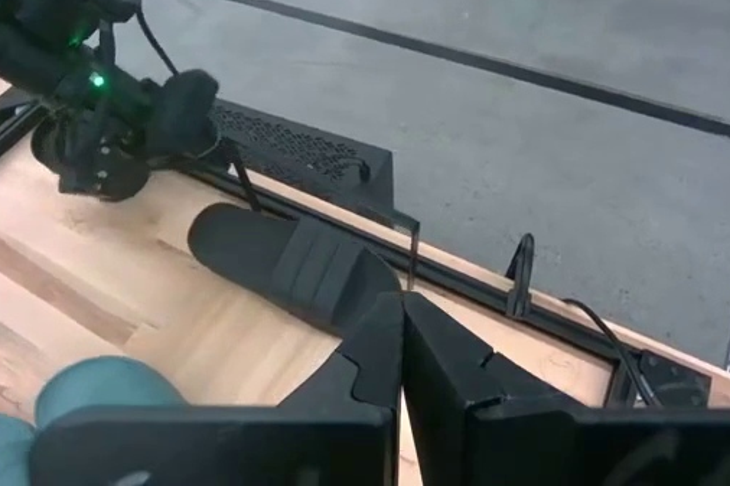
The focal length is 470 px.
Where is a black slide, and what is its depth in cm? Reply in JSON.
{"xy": [297, 261], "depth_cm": 43.7}
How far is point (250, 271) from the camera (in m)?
0.469
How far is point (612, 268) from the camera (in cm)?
145.7
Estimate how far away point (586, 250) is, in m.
1.497
